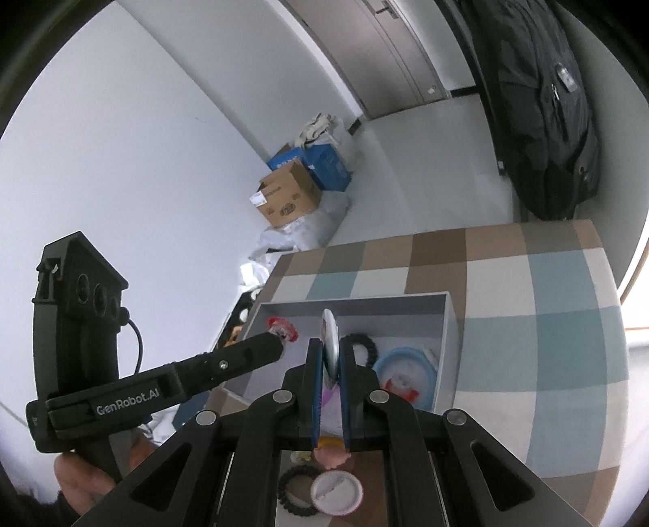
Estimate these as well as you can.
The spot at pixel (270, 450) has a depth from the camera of 5.1 cm.
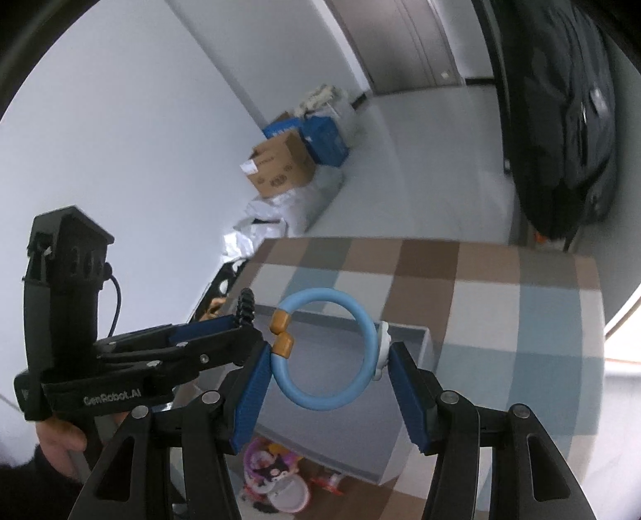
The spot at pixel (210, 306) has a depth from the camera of 94.4 cm.
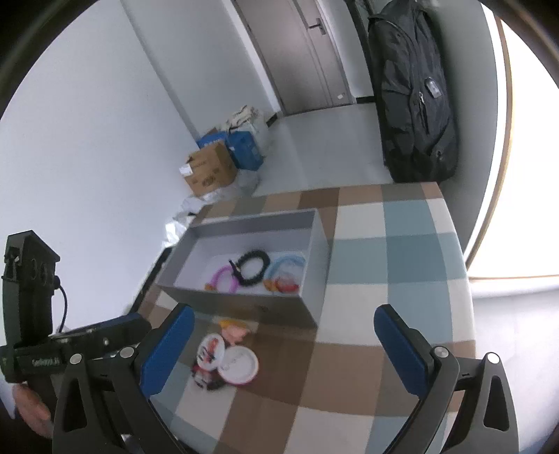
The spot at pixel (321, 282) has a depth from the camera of 20.5 cm.
